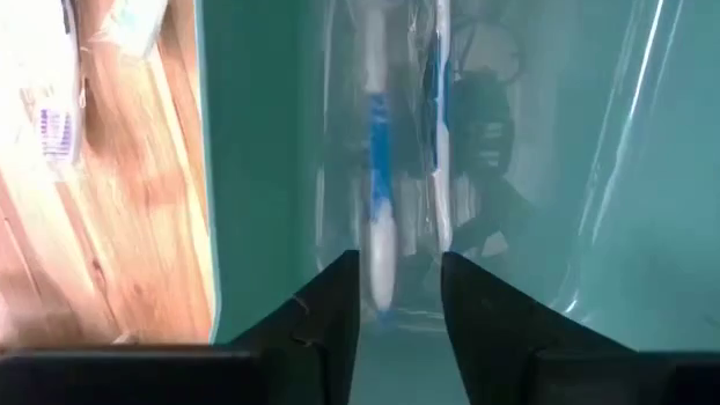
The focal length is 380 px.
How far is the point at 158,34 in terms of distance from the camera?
0.19m

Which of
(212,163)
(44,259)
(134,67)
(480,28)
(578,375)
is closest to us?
(578,375)

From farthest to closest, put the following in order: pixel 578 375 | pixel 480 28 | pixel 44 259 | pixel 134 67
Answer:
pixel 44 259 > pixel 134 67 > pixel 480 28 > pixel 578 375

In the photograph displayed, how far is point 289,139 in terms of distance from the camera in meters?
0.18

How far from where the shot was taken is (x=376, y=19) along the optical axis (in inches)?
6.98

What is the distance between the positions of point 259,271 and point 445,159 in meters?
0.11

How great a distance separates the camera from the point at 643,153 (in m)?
0.17

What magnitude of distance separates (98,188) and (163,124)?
0.06 m

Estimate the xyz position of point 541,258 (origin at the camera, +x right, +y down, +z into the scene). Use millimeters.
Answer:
(100, 31, 206)

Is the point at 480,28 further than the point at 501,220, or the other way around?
the point at 501,220

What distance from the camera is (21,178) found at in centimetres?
22.2

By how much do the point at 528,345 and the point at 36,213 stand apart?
28.1 cm

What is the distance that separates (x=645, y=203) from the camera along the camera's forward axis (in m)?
0.17

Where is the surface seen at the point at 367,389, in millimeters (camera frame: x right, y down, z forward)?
(4, 89, 176)

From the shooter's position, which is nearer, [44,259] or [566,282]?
[566,282]

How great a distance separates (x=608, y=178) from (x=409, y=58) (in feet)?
0.39

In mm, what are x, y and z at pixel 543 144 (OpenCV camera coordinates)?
(92, -29, 188)

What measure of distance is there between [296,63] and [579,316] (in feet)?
0.65

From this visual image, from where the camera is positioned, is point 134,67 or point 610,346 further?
point 134,67

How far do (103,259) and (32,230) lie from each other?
0.05 m

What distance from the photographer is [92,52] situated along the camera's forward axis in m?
0.20

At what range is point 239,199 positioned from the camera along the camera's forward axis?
14.6 centimetres

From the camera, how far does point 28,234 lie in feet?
0.76
